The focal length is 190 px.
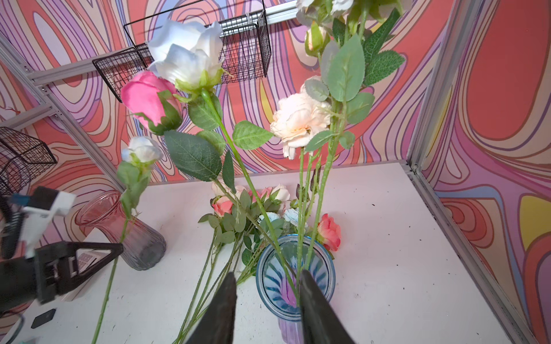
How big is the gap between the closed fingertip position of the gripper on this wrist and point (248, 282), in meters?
0.422

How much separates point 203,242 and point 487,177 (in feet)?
2.292

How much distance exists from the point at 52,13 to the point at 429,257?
112.2 cm

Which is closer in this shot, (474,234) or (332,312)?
(332,312)

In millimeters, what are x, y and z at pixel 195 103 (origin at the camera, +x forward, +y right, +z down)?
(215, -77, -71)

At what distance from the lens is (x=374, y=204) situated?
54.1cm

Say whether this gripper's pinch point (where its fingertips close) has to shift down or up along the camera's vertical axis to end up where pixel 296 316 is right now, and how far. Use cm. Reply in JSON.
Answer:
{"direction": "down", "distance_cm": 9.9}

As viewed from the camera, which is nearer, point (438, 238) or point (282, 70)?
point (438, 238)

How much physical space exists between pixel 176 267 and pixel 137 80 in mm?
492

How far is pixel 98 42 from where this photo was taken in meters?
0.567

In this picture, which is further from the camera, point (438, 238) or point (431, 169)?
point (431, 169)

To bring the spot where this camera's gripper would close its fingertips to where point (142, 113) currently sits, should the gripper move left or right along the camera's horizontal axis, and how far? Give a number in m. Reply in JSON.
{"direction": "left", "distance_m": 0.123}

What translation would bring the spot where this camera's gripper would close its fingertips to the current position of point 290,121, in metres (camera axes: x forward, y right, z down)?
(0.112, 0.029, -0.101)

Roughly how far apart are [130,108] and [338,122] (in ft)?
0.714

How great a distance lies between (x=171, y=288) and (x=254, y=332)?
24.3 cm

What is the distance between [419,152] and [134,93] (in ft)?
2.490

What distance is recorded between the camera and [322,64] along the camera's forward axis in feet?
0.671

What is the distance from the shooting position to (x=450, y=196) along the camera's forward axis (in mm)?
516

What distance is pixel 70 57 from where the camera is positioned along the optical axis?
0.599 m

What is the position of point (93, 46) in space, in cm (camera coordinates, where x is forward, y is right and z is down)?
(57.4, -51.1, -35.2)

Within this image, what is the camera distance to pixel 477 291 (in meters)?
0.361

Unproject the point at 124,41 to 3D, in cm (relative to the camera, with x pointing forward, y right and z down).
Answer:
(55.9, -40.5, -35.6)

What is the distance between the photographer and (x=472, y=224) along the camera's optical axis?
0.450 metres

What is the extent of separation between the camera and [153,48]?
17.8cm

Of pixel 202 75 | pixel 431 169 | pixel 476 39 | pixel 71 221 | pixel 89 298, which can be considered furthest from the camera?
pixel 71 221

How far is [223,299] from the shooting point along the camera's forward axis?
0.244 ft

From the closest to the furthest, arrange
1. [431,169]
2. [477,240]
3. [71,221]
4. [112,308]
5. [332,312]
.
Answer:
[332,312]
[477,240]
[112,308]
[431,169]
[71,221]
